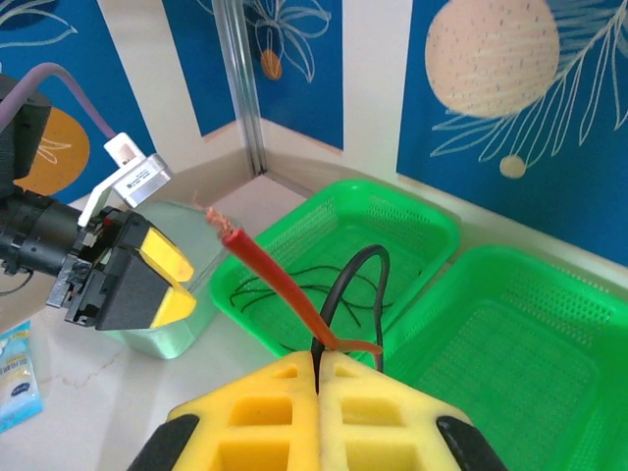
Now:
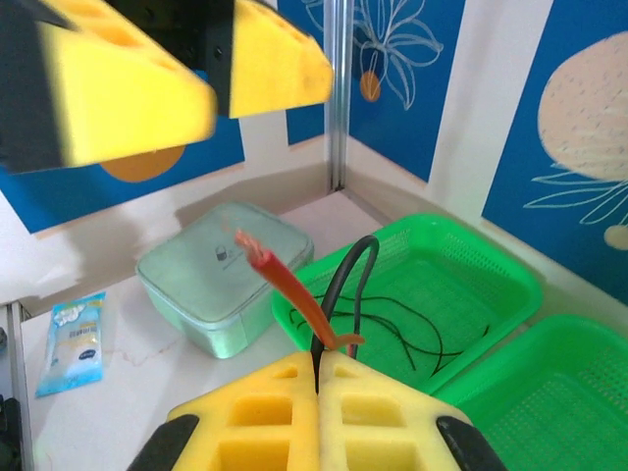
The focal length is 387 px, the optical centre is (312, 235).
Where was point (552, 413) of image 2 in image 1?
[485, 335]
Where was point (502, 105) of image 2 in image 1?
[394, 63]
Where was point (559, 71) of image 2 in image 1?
[435, 22]
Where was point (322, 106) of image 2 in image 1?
[228, 92]
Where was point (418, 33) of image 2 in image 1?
[305, 5]
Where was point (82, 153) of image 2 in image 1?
moved
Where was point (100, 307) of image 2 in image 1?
[27, 337]
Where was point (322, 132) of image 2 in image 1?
[234, 119]
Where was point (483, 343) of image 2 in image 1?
[414, 286]
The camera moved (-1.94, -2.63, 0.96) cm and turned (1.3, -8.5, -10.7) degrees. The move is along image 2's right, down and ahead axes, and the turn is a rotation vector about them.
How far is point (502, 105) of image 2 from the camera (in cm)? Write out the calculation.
Same point in image 1: (394, 63)
Lens distortion: small
Corrected for the turn = (394, 63) rotated by (-1.3, 8.5, 10.7) degrees = (487, 89)
Parallax in y = 89 − 105 = -16 px
Pixels from centre = 89 − 235 = -146 px
Depth = (focal length × move down − pixels from centre × move ahead) / parallax = (387 × (-2.63) − (-146) × 0.96) / (-16) = (-1017.81 − (-140.16)) / (-16) = -877.65 / (-16) = 54.9 cm
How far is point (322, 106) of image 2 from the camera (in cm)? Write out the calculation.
Same point in image 1: (228, 92)
Lens distortion: small
Corrected for the turn = (228, 92) rotated by (-1.3, 8.5, 10.7) degrees = (313, 97)
Parallax in x = 313 − 322 = -9 px, too small to triangulate
Estimated depth ≈ 86.3 cm
